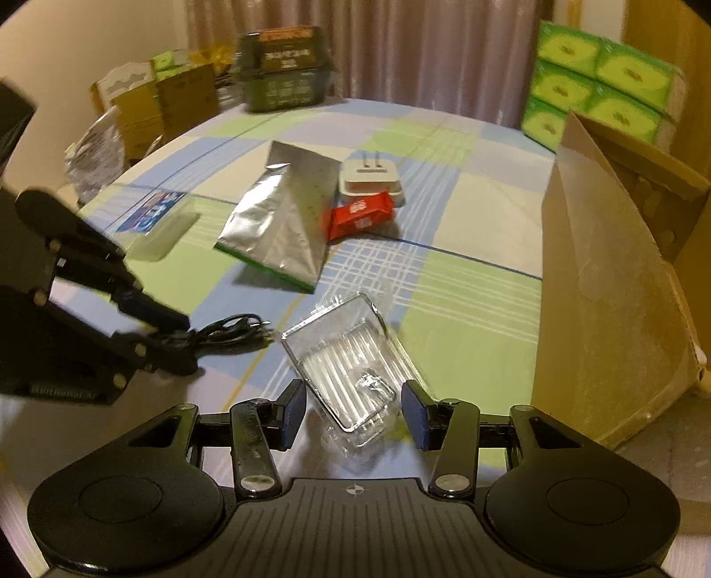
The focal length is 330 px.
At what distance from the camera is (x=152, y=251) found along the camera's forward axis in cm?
26.4

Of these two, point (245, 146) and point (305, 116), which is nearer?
point (245, 146)

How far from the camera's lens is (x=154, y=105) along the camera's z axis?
2.767 ft

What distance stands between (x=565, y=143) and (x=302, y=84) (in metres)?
0.50

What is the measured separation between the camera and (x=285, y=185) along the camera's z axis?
0.26 m

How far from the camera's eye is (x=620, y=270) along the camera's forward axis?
10.1cm

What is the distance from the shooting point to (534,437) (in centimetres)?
6.9

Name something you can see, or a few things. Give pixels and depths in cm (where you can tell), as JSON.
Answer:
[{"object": "clear plastic packet", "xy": [351, 365]}, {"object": "cardboard box", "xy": [609, 285], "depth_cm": 11.0}]

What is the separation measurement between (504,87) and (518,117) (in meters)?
0.15

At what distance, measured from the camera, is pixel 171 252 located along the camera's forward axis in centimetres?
27.9

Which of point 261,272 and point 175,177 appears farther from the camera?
point 175,177

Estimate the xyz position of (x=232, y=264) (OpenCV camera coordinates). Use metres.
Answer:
(-0.102, -0.036, 0.265)

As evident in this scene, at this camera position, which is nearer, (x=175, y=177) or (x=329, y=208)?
(x=329, y=208)

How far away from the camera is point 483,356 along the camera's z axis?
20.6 centimetres

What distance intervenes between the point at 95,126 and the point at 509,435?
1292 mm

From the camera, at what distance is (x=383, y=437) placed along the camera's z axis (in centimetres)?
16.9

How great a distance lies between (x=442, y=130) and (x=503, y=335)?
42.2 centimetres

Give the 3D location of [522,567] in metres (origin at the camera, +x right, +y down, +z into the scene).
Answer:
(0.025, 0.038, 0.033)
